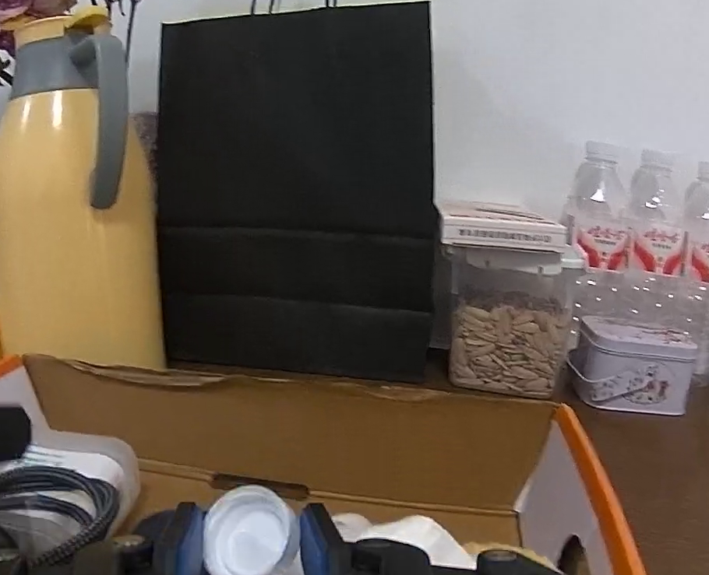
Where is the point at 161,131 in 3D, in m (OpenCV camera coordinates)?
(-0.174, -0.151, 0.509)

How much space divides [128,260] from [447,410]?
262mm

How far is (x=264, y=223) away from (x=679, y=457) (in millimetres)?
396

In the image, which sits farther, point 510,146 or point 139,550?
point 510,146

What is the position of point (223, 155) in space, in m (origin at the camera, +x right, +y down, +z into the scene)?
(-0.114, -0.122, 0.505)

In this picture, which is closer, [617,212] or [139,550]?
[139,550]

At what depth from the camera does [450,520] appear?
11.69 inches

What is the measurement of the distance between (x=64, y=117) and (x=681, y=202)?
1.858 ft

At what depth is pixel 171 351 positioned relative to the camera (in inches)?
21.22

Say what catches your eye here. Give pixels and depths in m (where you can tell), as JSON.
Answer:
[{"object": "cable", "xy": [51, 504]}, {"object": "small white-capped bottle", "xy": [250, 543], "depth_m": 0.132}, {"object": "seed jar", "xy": [507, 333], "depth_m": 0.470}, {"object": "tin", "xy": [632, 368], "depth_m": 0.453}]

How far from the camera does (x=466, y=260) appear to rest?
1.529ft

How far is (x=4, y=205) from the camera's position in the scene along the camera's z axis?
0.38 meters

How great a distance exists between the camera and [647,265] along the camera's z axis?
0.52 metres

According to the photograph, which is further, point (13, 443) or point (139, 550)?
point (13, 443)

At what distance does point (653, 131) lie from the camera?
538 millimetres

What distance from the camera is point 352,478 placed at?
1.022 feet

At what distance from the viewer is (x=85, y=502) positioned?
22.0cm

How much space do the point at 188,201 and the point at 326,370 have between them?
201 mm
